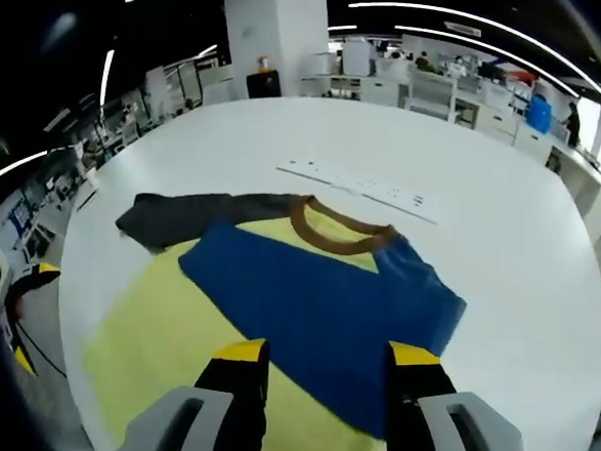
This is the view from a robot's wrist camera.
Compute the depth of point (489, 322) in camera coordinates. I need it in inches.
5.5 inches, roughly.
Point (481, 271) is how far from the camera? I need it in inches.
About 7.2 inches.
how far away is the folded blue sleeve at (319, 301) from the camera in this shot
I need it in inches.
It's about 7.3 inches away.
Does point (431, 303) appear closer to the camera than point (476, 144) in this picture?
yep
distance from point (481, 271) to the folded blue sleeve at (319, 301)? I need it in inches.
~7.6 inches
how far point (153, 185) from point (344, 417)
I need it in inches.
Roughly 22.8 inches.
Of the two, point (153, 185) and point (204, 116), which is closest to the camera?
point (153, 185)
